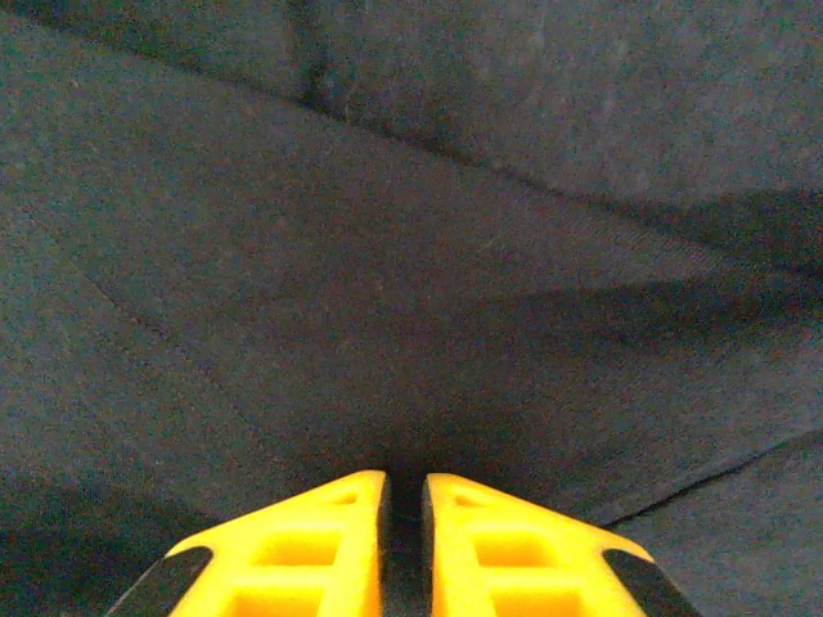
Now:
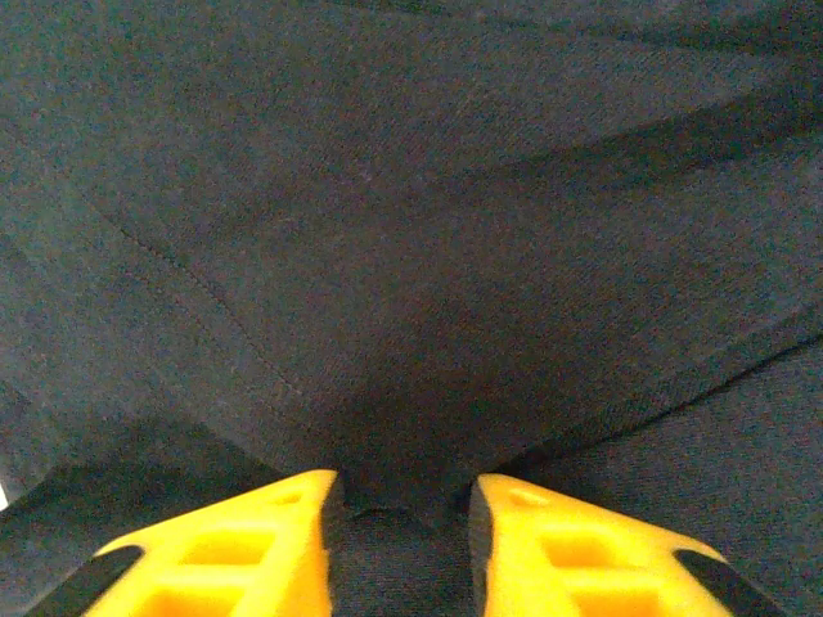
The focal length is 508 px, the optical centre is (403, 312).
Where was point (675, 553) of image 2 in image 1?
on the gripper
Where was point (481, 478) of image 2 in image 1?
on the gripper
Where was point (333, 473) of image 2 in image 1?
on the gripper
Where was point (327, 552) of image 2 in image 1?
on the gripper
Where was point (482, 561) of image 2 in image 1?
on the gripper
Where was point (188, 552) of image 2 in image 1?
on the gripper
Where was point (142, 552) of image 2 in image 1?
on the gripper
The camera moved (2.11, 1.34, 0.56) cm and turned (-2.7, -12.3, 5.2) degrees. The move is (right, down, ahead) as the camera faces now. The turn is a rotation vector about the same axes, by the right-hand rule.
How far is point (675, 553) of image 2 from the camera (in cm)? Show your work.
In image 1: it moves with the camera, so can't triangulate
Depth ~ 6.3 cm
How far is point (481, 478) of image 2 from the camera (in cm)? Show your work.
In image 1: it moves with the camera, so can't triangulate
Depth ~ 8.8 cm
